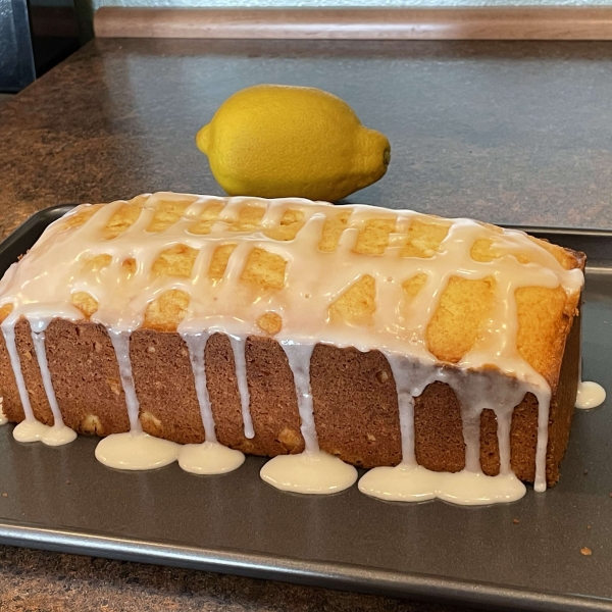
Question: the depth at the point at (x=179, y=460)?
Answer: 50.4 cm.

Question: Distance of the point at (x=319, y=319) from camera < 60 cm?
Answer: Yes.

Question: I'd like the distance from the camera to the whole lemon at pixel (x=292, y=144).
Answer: 60.0 cm.

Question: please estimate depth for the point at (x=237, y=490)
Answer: 48.6 cm.

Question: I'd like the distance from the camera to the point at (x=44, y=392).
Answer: 52.1 cm.

